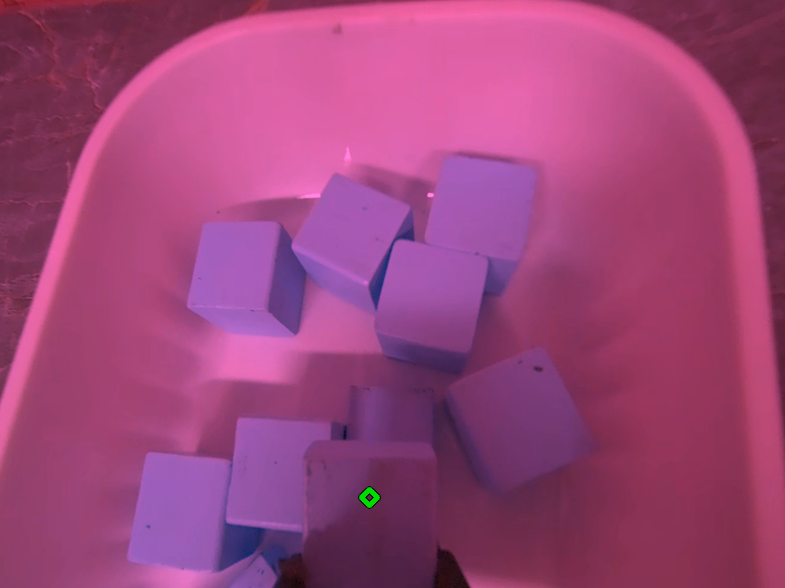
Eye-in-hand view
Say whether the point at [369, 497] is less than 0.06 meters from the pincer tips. yep
